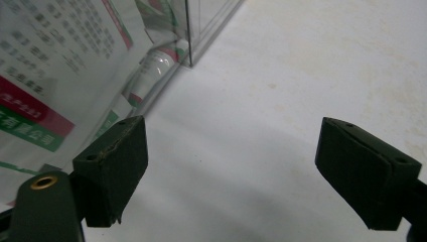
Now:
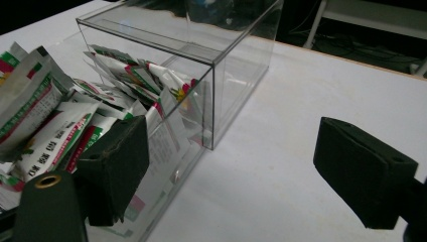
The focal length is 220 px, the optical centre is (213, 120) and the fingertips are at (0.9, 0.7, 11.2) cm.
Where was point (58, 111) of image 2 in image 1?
out of view
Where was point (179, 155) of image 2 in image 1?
[134, 56]
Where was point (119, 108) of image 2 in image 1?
out of view
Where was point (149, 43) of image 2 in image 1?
out of view
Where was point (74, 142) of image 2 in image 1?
out of view
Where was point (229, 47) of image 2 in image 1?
out of view
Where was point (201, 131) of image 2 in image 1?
[175, 41]
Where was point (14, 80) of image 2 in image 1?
out of view
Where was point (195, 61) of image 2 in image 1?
out of view
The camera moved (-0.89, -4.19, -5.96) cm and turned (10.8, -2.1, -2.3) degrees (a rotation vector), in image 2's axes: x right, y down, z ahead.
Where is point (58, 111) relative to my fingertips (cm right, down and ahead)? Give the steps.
In image 1: out of view, so can't triangulate
Depth by eye ≈ 17.8 cm
Right of the camera = (x - centre x) * depth / focal length = (58 - 213) * 17.8 / 220 = -12.5 cm
Down from the camera = (y - centre y) * depth / focal length = (111 - 120) * 17.8 / 220 = -0.7 cm
From the fingertips = (right, down, depth) - fingertips = (-12.5, -0.7, 17.8) - (0.9, 0.7, 11.2) = (-13.4, -1.4, 6.6) cm
Between the fingers? no
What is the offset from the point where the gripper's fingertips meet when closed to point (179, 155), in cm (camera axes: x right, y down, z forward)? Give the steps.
In image 1: (134, 56)
Lens distortion: small
With the camera's turn undone = (134, 56) rotated by (-10.8, 2.1, 2.3) degrees = (147, 97)
Shift in y = 97 - 155 = -58 px
Pixels from centre = 97 - 120 = -23 px
Depth = (focal length * move down - pixels from centre * move ahead) / shift = (220 * (-4.19) - (-23) * (-5.96)) / (-58) = (-921.8 - 137.08) / (-58) = -1058.88 / (-58) = 18.3 cm
Right of the camera = (x - centre x) * depth / focal length = (179 - 213) * 18.3 / 220 = -2.8 cm
Down from the camera = (y - centre y) * depth / focal length = (155 - 120) * 18.3 / 220 = 2.9 cm
From the fingertips = (right, down, depth) - fingertips = (-2.8, 2.9, 18.3) - (0.9, 0.7, 11.2) = (-3.7, 2.2, 7.1) cm
Between the fingers? no
